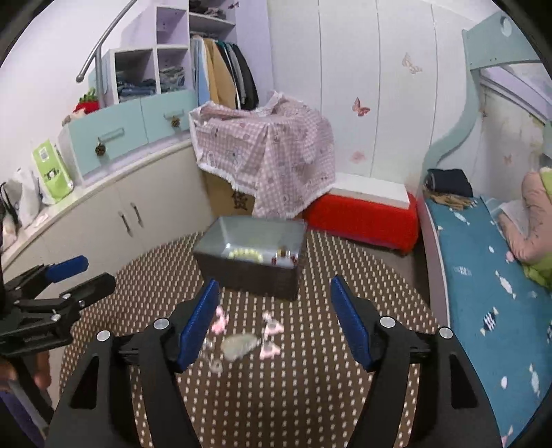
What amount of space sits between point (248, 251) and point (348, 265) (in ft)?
0.540

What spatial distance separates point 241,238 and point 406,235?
1197 millimetres

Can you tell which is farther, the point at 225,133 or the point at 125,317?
the point at 225,133

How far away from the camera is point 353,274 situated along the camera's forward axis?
0.304 metres

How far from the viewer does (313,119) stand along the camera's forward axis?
3.635 ft

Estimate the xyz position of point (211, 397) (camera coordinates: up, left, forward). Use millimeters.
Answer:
(-180, 64, 169)

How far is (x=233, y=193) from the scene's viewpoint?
42.98 inches

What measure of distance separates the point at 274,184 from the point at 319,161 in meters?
0.514

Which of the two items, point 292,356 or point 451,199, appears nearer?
point 292,356

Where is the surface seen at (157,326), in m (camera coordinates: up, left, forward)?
(-0.038, 0.046, 0.070)

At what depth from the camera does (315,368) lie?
19.6cm

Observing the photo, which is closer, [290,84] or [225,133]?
[225,133]

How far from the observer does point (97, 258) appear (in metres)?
0.639

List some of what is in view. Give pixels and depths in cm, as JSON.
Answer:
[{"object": "pale flat pendant", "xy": [240, 345], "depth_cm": 21.7}, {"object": "round table", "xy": [311, 396], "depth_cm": 16.8}]

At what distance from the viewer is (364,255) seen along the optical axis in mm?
336

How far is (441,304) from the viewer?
0.563 meters

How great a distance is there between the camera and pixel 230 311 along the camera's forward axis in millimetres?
268

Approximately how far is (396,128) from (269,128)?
37.29 inches
